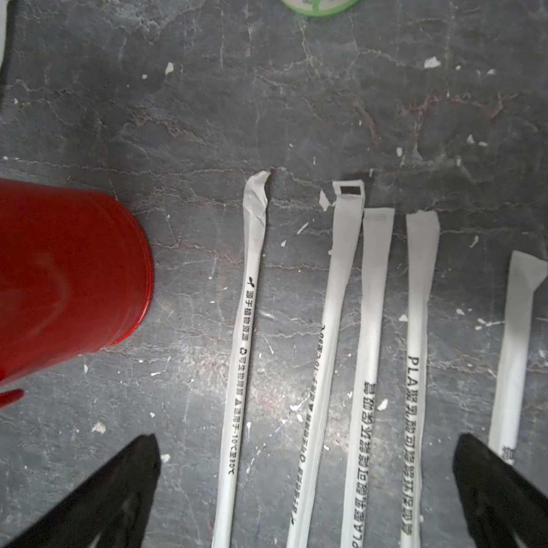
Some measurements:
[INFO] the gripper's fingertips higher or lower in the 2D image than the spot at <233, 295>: Lower
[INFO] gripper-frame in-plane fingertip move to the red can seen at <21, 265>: Left: 11.3 centimeters and up: 3.8 centimeters
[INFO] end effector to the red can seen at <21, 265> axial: 4.4 centimeters
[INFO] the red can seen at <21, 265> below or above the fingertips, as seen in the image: Above
